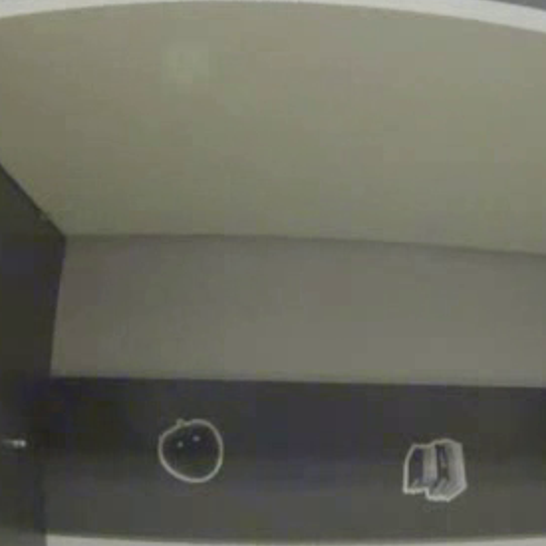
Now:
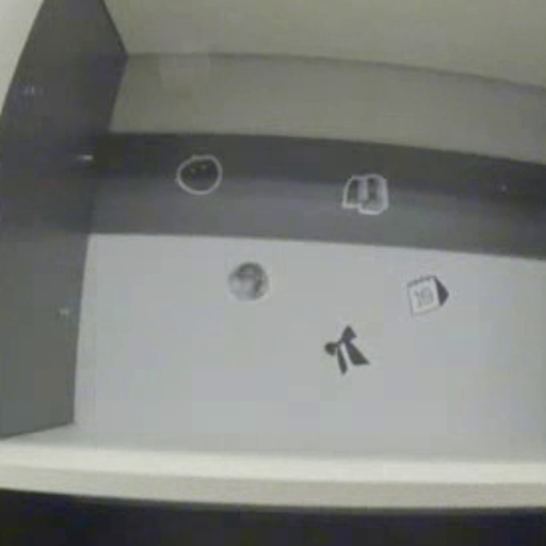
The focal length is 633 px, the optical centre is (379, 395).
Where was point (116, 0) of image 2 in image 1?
[19, 158]
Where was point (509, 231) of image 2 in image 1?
out of view
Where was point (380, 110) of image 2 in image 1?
[443, 329]
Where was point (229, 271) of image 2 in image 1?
out of view
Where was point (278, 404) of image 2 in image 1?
out of view
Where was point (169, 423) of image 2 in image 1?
out of view
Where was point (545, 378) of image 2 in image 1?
out of view
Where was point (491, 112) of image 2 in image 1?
out of view
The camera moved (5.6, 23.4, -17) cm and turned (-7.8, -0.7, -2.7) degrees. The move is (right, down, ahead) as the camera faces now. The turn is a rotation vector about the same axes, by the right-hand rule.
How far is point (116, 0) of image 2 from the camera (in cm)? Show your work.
Same point in image 1: (19, 158)
Lens distortion: too large to triangulate
Depth ≈ 46.3 cm
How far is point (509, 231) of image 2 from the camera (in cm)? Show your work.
Same point in image 1: out of view, so can't triangulate
Depth ≈ 65.1 cm
